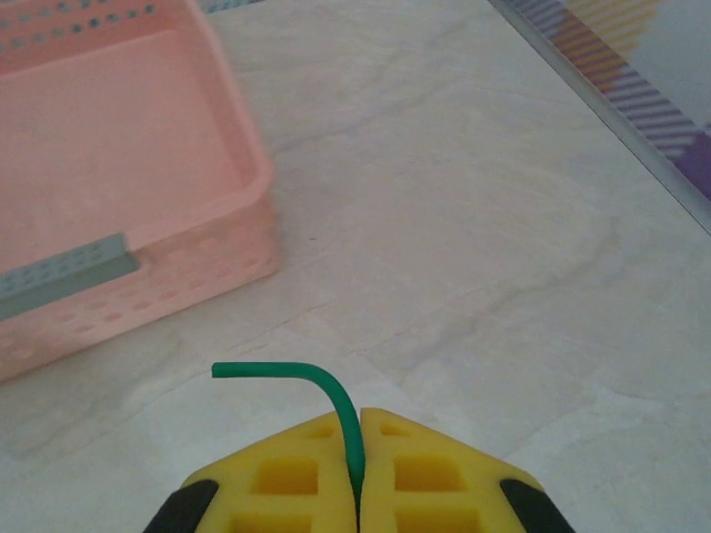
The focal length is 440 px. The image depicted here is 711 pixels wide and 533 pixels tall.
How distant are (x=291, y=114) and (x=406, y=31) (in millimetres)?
135

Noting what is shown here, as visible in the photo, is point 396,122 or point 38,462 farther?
point 396,122

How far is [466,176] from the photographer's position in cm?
28.8

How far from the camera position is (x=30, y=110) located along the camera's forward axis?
326mm

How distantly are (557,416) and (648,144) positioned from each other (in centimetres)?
27.6

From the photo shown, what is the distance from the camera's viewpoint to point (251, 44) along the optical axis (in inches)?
14.41

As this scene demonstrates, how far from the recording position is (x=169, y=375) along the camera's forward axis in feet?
0.743

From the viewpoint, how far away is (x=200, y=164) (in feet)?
0.966

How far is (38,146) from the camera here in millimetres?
308

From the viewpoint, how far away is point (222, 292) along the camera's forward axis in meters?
0.243

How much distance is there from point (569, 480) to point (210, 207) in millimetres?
199

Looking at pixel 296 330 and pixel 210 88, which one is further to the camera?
pixel 210 88

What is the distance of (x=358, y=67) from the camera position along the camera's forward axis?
347 millimetres

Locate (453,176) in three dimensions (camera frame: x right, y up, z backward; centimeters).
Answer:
(6.8, 6.1, -28.8)

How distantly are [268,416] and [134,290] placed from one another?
0.290 feet

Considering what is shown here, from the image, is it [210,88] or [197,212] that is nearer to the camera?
[197,212]

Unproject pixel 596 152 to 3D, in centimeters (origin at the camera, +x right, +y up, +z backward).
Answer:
(16.7, 7.9, -29.5)

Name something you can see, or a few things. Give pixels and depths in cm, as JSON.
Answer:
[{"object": "pink basket", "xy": [167, 262], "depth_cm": 19.2}]
